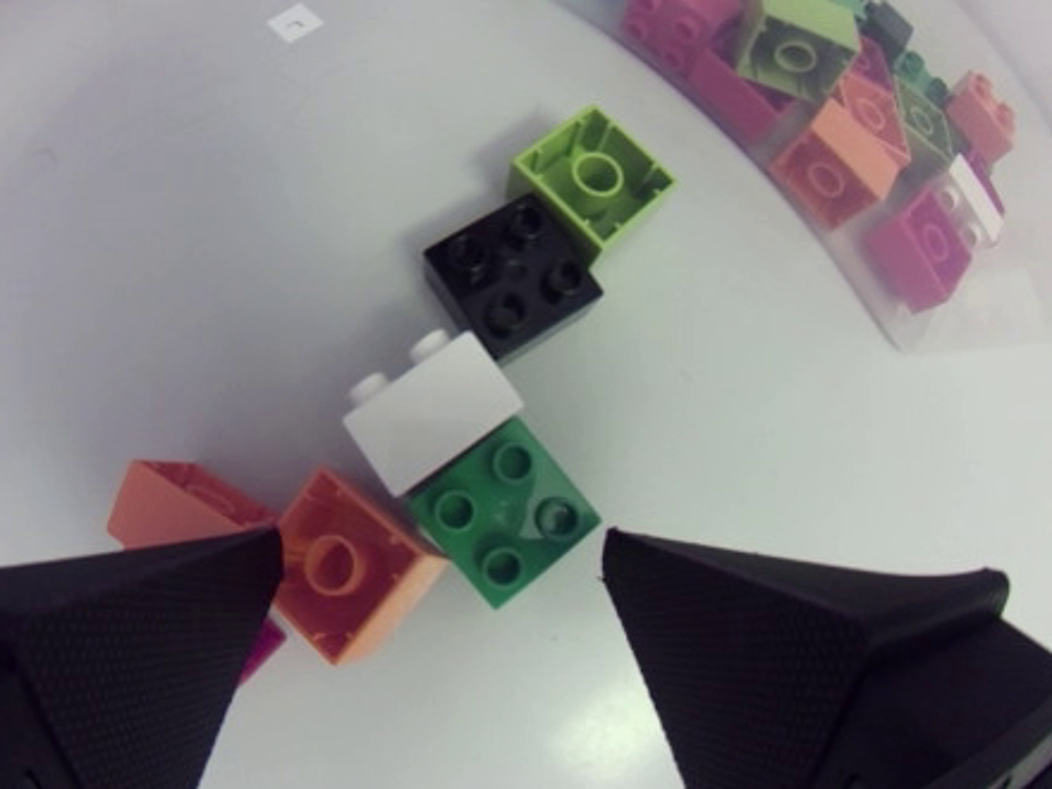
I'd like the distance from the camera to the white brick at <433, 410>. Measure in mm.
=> 107 mm
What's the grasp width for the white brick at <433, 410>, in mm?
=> 19 mm
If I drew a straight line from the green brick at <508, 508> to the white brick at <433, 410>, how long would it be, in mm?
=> 28 mm
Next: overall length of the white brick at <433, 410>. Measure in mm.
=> 31 mm
